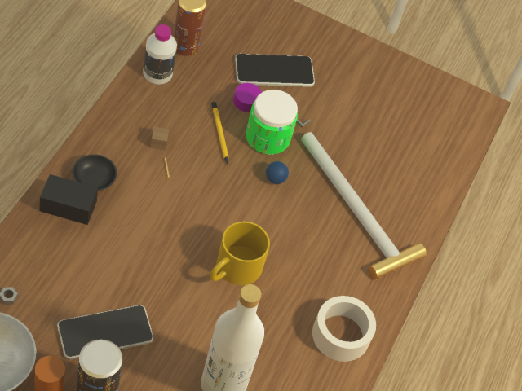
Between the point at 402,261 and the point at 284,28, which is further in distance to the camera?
the point at 284,28

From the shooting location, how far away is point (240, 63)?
237.3 cm

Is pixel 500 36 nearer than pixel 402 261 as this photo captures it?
No

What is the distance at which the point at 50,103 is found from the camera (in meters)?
3.091

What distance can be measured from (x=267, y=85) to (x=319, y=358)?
0.594 m

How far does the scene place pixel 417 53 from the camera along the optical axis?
3.391m

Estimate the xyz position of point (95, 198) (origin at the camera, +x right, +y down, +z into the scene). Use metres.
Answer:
(-0.291, 0.005, 2.113)

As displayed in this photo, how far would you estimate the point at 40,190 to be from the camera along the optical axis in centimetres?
214.3

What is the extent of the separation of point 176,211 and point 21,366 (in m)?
0.409

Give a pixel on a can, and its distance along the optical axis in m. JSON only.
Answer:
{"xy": [99, 366], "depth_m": 1.834}

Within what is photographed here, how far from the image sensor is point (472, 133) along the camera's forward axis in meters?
2.375

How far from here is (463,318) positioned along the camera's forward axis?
9.579ft

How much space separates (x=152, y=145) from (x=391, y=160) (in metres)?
0.457

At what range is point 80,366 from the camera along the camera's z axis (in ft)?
6.032

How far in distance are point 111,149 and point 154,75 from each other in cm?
18.2

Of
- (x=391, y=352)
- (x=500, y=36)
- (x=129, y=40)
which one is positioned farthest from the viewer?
(x=500, y=36)

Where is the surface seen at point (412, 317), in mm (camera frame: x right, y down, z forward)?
(364, 293, 2898)

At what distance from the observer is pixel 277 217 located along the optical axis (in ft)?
7.184

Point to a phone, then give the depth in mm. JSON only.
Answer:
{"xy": [107, 327], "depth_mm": 2001}
